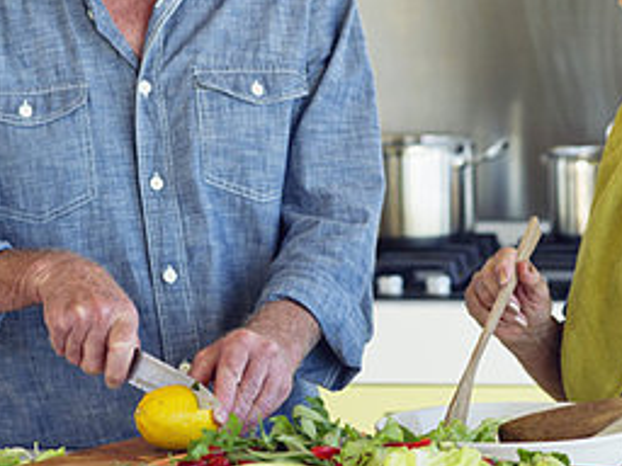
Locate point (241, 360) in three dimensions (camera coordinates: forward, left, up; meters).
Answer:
(1.70, 0.07, -0.12)

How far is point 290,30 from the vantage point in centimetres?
199

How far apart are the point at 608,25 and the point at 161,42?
1820mm

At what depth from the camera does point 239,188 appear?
1970 millimetres

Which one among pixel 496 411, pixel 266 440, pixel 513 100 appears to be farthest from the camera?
pixel 513 100

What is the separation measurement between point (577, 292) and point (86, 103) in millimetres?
581

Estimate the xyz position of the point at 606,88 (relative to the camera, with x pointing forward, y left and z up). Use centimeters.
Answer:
(359, -60, 30)

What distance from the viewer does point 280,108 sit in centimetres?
198

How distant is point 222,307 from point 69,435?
0.22m

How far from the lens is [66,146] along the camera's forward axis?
6.43ft

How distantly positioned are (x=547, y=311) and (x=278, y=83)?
40 cm

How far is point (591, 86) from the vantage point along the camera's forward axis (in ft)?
11.8

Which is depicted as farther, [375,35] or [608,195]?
[375,35]

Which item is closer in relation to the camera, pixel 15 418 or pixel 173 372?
pixel 173 372

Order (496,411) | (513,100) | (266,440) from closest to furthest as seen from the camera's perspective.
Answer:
(266,440)
(496,411)
(513,100)

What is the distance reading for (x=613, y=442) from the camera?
1.54 meters

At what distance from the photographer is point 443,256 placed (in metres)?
3.13

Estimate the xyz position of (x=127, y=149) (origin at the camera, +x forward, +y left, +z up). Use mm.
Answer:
(1961, 199, 92)

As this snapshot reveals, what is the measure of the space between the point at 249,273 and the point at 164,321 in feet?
0.35

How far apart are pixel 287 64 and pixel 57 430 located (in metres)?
0.48

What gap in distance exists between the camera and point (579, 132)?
361 centimetres

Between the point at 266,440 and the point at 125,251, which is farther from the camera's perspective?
the point at 125,251

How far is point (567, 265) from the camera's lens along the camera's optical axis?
9.90 ft
